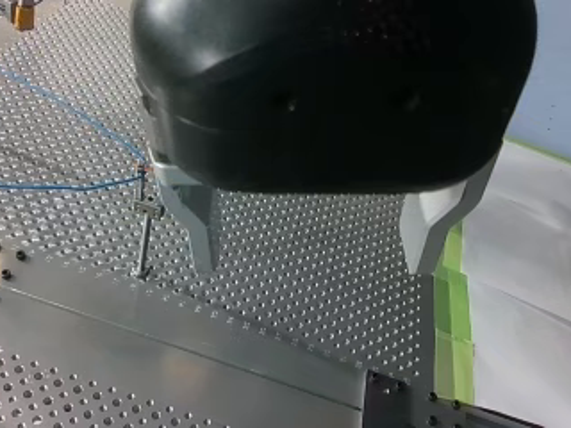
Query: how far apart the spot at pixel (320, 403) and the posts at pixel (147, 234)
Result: 26.5 centimeters
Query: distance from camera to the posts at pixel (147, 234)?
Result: 59.6 centimeters
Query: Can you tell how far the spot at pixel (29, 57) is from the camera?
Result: 86.5 centimeters
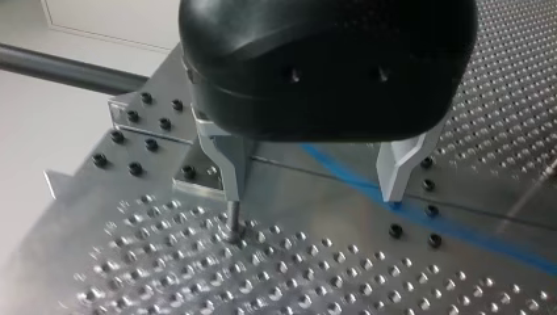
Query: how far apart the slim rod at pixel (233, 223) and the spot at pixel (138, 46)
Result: 164.7 centimeters
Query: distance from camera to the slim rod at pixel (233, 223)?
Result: 28.5 centimeters
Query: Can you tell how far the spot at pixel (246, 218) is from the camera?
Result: 30.7 centimeters
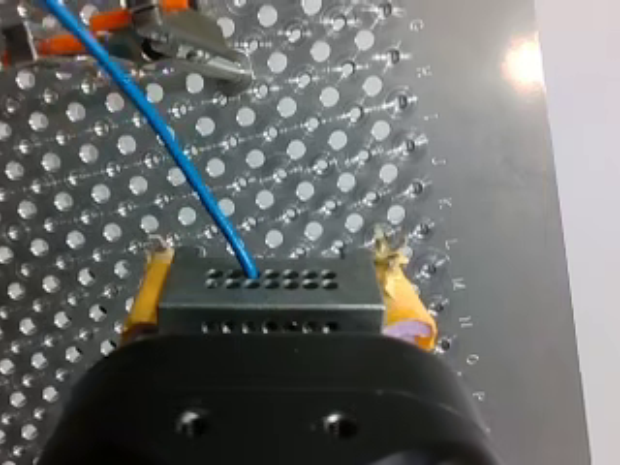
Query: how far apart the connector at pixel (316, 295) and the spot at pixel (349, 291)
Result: 0.7 centimeters
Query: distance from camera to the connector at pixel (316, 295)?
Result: 11.2 centimeters
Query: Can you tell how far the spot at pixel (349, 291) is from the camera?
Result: 11.4 centimeters
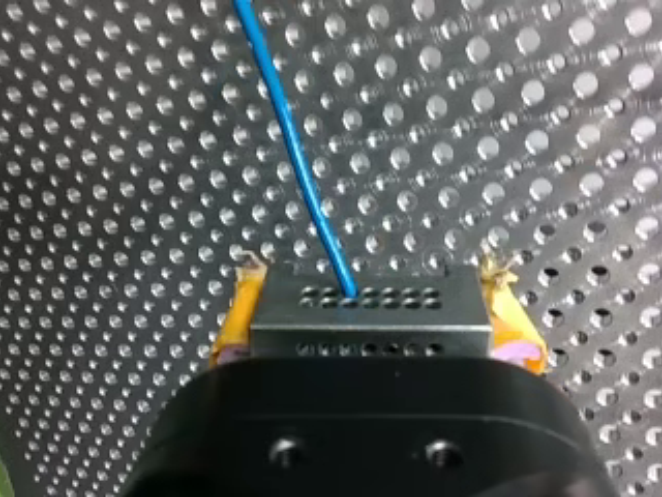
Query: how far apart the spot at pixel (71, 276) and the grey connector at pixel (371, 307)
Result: 32.5 centimeters
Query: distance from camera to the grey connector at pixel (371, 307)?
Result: 11.6 centimeters
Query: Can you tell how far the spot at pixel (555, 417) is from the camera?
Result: 8.0 centimeters
